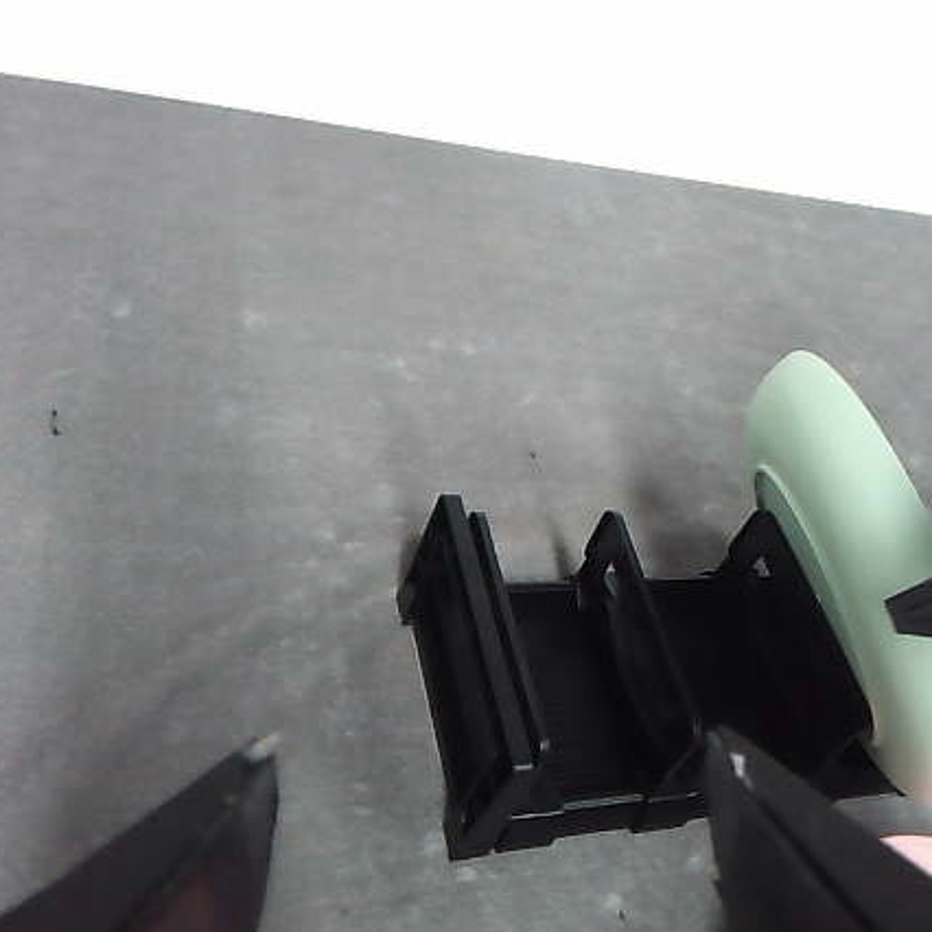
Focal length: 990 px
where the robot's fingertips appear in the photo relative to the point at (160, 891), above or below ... above
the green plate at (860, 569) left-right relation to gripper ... right
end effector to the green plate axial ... 206 mm
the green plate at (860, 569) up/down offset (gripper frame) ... down by 61 mm
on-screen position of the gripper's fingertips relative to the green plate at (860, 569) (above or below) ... below
